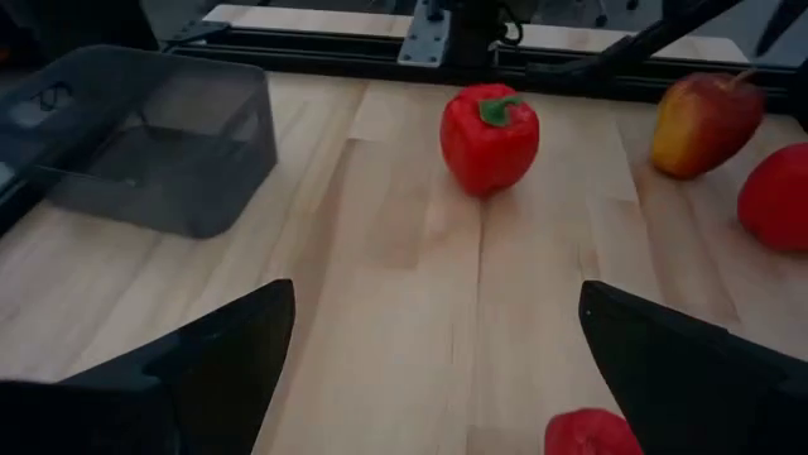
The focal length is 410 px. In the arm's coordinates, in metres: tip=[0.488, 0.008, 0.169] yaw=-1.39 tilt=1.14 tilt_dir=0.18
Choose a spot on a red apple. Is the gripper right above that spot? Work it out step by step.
Red apple: pixel (711, 105)
Spot straight below the gripper: below the picture
Offset right in the picture: about 0.237 m
Offset up in the picture: about 0.242 m
Picture right, in the arm's axes = (cos(yaw), sin(yaw)) = (cos(-1.39), sin(-1.39)) = (0.180, -0.984)
Picture up, in the arm's axes = (-sin(yaw), cos(yaw)) = (0.984, 0.180)
Move = offset right * picture right + offset up * picture up = 0.237 * (0.180, -0.984) + 0.242 * (0.984, 0.180) = (0.281, -0.190) m
New position = tip + move = (0.488, 0.008) + (0.281, -0.190) = (0.769, -0.182) m
Length of the move = sqrt(0.281^2 + (-0.190)^2) = 0.339 m
Lined up (within 0.02 m)? 0.339 >= 0.02, so no
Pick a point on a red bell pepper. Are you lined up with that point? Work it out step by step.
Red bell pepper: pixel (489, 125)
Spot straight below the gripper: below the picture
Offset right in the picture: about 0.052 m
Offset up in the picture: about 0.213 m
Picture right, in the arm's axes = (cos(yaw), sin(yaw)) = (cos(-1.39), sin(-1.39)) = (0.180, -0.984)
Picture up, in the arm's axes = (-sin(yaw), cos(yaw)) = (0.984, 0.180)
Move = offset right * picture right + offset up * picture up = 0.052 * (0.180, -0.984) + 0.213 * (0.984, 0.180) = (0.219, -0.013) m
New position = tip + move = (0.488, 0.008) + (0.219, -0.013) = (0.707, -0.005) m
Length of the move = sqrt(0.219^2 + (-0.013)^2) = 0.219 m
Lined up (within 0.02 m)? 0.219 >= 0.02, so no
